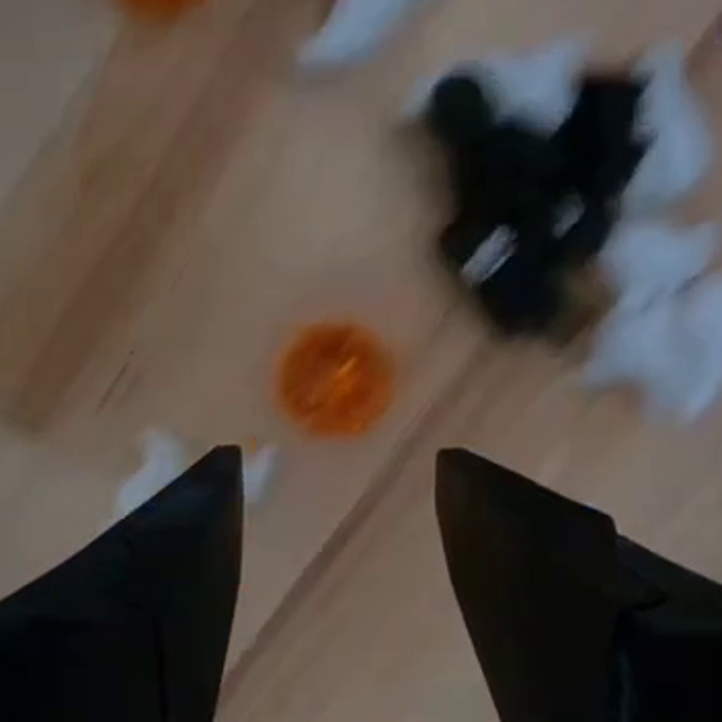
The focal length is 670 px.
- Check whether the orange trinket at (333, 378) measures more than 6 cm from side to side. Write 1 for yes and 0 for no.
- 0
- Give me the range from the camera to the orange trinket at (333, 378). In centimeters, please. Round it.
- 14 cm
